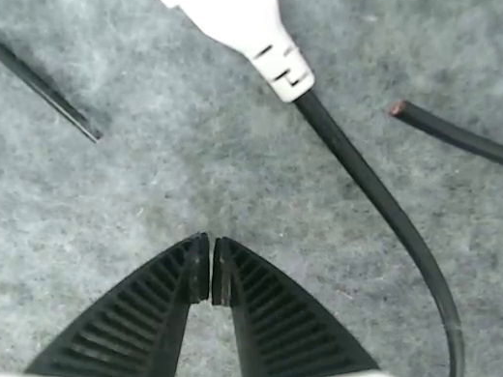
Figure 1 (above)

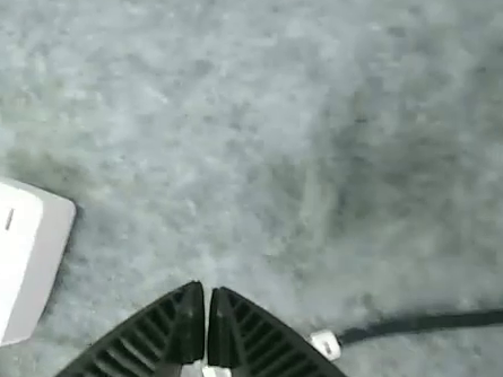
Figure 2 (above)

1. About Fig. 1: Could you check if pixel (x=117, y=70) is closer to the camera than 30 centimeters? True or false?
true
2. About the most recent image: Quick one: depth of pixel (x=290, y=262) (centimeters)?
About 15.3 centimeters from the camera.
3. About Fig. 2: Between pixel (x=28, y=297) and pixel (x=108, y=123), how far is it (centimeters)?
Roughly 6.0 centimeters.
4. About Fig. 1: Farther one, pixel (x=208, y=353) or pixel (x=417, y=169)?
Pixel (x=208, y=353) is deeper.
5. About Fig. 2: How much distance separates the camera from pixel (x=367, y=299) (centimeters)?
The camera is 14.8 centimeters from pixel (x=367, y=299).
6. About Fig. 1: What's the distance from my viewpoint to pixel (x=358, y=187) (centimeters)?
11.9 centimeters.
